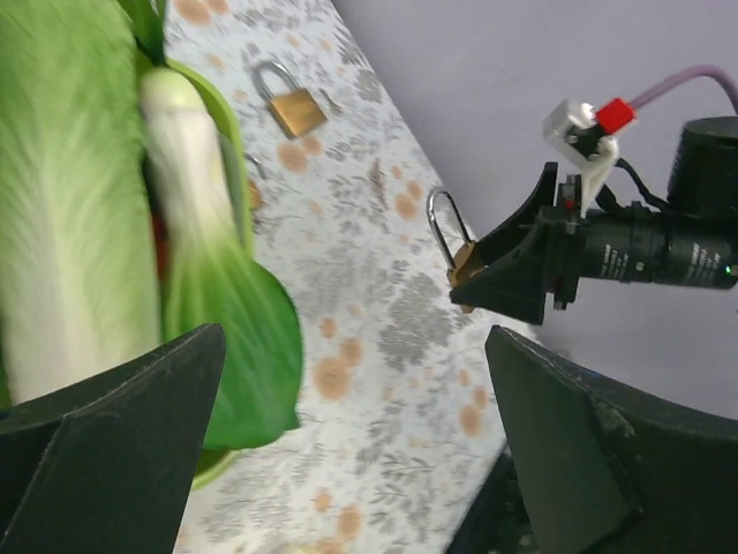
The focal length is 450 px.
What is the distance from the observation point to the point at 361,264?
560 millimetres

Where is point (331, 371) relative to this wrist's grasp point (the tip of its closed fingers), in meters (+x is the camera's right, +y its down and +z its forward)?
(-0.029, 0.078, 0.337)

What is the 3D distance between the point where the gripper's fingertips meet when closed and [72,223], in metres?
0.169

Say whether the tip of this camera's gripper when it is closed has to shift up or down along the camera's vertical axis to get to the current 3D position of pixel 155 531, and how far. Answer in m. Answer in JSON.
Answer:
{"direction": "down", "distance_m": 0.039}

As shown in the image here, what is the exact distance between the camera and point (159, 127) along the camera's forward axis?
0.299m

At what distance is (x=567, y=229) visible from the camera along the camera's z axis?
1.036 ft

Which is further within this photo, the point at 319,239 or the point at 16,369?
the point at 319,239

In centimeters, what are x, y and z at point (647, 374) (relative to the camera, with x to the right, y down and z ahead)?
(46.4, 15.0, 72.2)

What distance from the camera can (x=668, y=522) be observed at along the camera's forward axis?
0.215 ft

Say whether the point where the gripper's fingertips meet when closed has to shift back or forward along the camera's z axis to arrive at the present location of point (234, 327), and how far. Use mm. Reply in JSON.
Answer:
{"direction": "forward", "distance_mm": 139}

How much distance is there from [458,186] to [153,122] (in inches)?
20.58

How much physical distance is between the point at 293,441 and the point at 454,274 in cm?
22.2

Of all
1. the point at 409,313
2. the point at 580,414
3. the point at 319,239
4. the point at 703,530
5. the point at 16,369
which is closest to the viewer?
the point at 703,530

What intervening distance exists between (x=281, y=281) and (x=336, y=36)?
0.410 metres

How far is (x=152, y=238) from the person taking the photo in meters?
0.280

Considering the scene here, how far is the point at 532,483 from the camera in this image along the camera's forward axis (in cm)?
11.3

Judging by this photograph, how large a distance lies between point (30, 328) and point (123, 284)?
0.047 m

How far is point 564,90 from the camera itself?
59.5 centimetres

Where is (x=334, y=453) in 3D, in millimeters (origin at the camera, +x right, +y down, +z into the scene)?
(-25, 174, 459)

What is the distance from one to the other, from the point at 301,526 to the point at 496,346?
0.355 m

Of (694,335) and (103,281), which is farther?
(694,335)

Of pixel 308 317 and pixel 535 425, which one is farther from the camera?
pixel 308 317

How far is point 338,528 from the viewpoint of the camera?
437mm

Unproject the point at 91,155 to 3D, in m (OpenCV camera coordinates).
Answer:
(-0.142, -0.066, 0.236)

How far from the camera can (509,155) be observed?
0.679 meters

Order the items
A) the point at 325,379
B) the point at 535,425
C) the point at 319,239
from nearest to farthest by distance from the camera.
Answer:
the point at 535,425 < the point at 325,379 < the point at 319,239

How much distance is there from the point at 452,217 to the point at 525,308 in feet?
1.171
